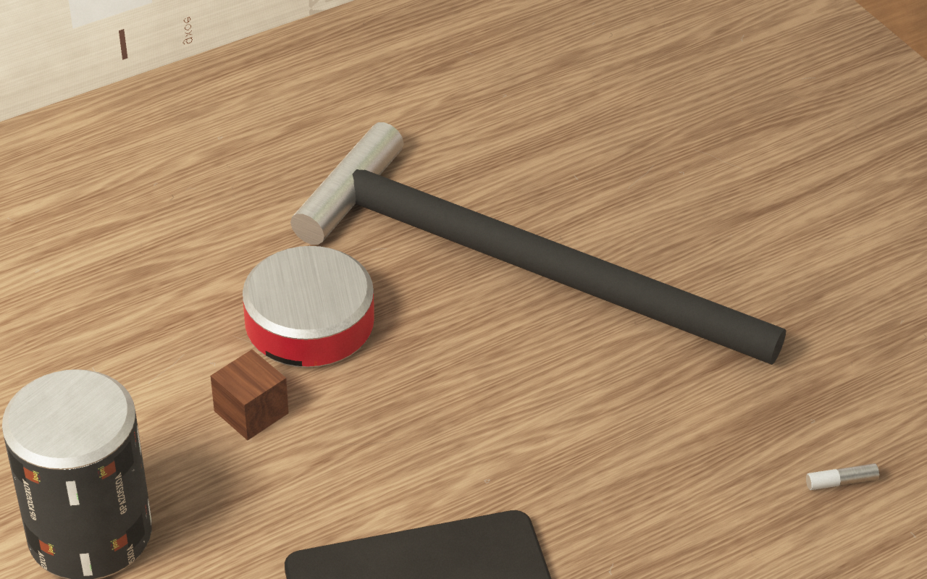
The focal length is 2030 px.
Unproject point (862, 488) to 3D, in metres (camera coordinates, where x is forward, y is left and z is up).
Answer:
(1.248, -0.246, -0.123)

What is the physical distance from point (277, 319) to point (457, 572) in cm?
21.4

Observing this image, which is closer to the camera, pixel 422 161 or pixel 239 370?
pixel 239 370

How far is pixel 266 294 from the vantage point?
130.9cm

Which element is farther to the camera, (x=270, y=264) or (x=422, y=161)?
(x=422, y=161)

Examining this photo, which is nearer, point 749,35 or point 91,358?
point 91,358

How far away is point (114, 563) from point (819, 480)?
0.428 meters

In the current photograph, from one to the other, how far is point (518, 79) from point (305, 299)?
0.307m

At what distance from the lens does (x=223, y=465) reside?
1.253 metres

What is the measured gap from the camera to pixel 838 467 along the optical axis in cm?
125.9

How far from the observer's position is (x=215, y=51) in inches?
60.67

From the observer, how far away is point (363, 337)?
131.6cm

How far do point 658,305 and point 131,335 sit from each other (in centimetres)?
34.7

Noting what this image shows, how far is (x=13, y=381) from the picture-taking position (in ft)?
4.262

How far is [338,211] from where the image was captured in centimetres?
139.0

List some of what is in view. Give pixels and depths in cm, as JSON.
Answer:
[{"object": "cube", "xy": [249, 394], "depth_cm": 125.0}, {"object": "hammer", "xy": [519, 248], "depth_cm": 136.2}]

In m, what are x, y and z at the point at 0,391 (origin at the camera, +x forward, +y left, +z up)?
(1.293, 0.296, -0.065)

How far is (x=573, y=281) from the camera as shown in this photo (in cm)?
135.1
